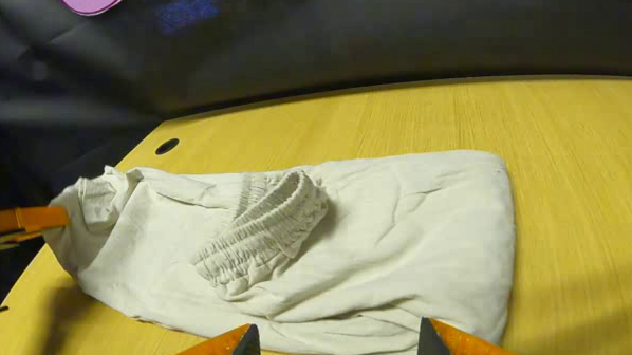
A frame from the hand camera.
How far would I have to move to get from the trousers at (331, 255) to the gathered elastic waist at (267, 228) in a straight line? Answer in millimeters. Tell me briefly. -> Close to 61 millimetres.
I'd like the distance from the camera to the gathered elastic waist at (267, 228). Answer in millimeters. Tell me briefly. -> Maybe 284 millimetres.
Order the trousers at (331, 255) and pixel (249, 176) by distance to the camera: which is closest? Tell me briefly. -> Should be the trousers at (331, 255).
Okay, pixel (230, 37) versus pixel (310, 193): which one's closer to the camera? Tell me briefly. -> Pixel (310, 193) is closer.
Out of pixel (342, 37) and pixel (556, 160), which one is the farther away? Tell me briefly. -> Pixel (342, 37).
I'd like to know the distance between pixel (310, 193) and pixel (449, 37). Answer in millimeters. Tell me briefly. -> About 372 millimetres apart.
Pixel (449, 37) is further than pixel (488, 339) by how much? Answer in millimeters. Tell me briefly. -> Roughly 286 millimetres farther from the camera.
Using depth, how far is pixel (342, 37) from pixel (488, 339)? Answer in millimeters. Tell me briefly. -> It comes to 503 millimetres.
